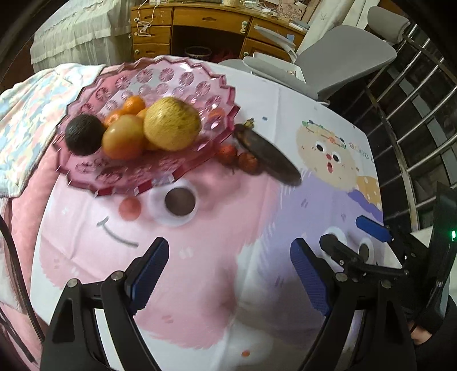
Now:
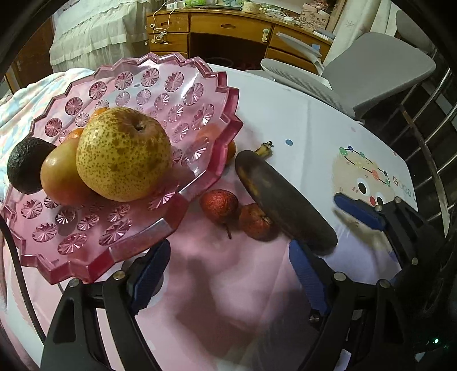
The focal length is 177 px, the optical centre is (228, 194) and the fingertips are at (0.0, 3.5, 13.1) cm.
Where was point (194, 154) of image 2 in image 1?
[211, 125]
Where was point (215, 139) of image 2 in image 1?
[226, 116]
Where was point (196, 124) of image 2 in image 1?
[208, 108]
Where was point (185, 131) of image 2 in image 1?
[201, 112]
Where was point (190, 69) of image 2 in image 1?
[199, 71]
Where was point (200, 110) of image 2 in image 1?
[209, 99]
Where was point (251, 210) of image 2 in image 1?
[246, 155]
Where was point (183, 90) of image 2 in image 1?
[194, 85]
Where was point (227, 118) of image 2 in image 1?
[231, 105]
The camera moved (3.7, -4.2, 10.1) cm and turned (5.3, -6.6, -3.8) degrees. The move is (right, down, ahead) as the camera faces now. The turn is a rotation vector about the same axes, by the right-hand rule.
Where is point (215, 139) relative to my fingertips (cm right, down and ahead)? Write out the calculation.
Match in image 1: (226, 116)
Lens distortion: small
Without the rotation = (226, 116) rotated by (-5.3, 6.6, 3.8) degrees = (251, 135)
Shift in x = 251 - 215 = 36 px
Pixels from centre = 251 - 228 = 23 px
Depth = (focal length × move right - pixels from centre × move ahead) / shift = (177 × 3.7 - 23 × 10.1) / 36 = (654.9 - 232.3) / 36 = 422.6 / 36 = 11.7 cm
Right of the camera = (x - centre x) × depth / focal length = (215 - 228) × 11.7 / 177 = -0.9 cm
Down from the camera = (y - centre y) × depth / focal length = (139 - 194) × 11.7 / 177 = -3.6 cm
From the fingertips = (right, down, depth) - fingertips = (-0.9, -3.6, 11.7) - (0.0, 3.5, 13.1) = (-0.9, -7.1, -1.4) cm
Between the fingers? no
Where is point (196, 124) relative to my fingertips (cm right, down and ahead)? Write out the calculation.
Match in image 1: (208, 108)
Lens distortion: small
Without the rotation = (208, 108) rotated by (-5.3, 6.6, 3.8) degrees = (234, 127)
Shift in x = 234 - 196 = 38 px
Pixels from centre = 234 - 228 = 6 px
Depth = (focal length × move right - pixels from centre × move ahead) / shift = (177 × 3.7 - 6 × 10.1) / 38 = (654.9 - 60.6) / 38 = 594.3 / 38 = 15.6 cm
Right of the camera ≈ -3.0 cm
Down from the camera ≈ -6.5 cm
From the fingertips = (right, down, depth) - fingertips = (-3.0, -6.5, 15.6) - (0.0, 3.5, 13.1) = (-3.0, -10.0, 2.5) cm
Between the fingers? no
